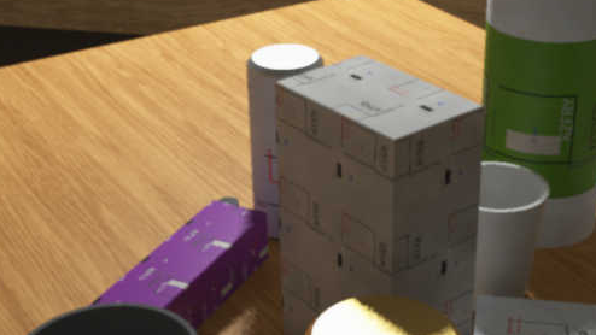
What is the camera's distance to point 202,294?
27.92 inches

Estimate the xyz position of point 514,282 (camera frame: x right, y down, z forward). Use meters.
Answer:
(0.138, 0.073, 0.709)

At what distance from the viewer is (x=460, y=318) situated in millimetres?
646

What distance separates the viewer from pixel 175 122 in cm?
99.5

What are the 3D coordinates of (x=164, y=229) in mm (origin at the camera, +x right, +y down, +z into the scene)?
(-98, 46, 827)

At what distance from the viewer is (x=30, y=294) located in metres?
0.754

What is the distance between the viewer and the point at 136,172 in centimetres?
91.0

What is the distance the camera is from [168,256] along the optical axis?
722 millimetres

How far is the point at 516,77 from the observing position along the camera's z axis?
74.1 centimetres

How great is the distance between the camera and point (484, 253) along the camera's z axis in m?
0.694

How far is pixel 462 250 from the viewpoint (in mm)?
624
